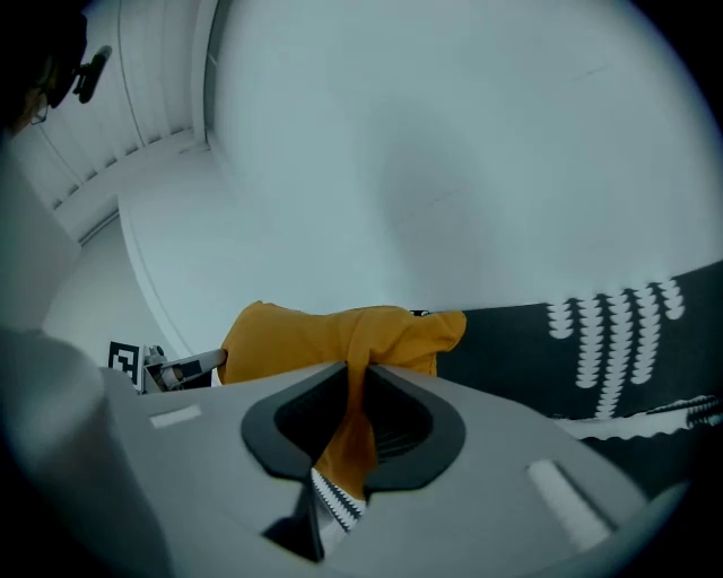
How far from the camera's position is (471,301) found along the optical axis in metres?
0.41

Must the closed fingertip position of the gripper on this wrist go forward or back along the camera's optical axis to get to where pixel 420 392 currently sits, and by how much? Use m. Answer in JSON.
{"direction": "back", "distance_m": 0.037}

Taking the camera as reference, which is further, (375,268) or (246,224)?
(246,224)

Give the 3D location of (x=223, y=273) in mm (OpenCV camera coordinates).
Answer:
(-1065, -96, 1113)

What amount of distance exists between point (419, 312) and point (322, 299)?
2.575ft

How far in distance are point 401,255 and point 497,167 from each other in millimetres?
322

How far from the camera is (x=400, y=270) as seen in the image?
527mm

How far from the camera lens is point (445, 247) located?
1.248 feet

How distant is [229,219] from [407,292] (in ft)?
4.93

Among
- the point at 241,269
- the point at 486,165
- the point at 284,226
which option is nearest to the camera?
the point at 486,165

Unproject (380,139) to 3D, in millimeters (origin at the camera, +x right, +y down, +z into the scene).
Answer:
(44, -337, 320)

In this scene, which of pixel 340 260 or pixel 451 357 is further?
pixel 340 260

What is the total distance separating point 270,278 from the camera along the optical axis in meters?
1.29

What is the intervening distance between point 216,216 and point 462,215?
5.516 ft

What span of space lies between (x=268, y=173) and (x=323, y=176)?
45.8 cm

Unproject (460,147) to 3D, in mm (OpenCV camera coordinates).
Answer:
(181, -253, 234)

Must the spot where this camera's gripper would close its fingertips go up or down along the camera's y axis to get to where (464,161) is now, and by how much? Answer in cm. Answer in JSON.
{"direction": "up", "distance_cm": 28.3}

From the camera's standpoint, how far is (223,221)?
1.14 metres

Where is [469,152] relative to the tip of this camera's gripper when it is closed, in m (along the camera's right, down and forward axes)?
(0.202, -0.293, 0.123)

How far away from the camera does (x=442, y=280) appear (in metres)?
0.44

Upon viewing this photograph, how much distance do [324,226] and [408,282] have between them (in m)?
0.40

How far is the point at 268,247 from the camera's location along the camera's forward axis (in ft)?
4.30

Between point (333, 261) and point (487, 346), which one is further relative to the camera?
point (333, 261)

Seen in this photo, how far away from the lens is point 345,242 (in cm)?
63.8

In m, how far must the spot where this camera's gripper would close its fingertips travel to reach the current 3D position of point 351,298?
0.75

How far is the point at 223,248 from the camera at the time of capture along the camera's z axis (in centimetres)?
112.8

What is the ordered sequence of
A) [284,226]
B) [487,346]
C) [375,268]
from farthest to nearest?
1. [284,226]
2. [375,268]
3. [487,346]
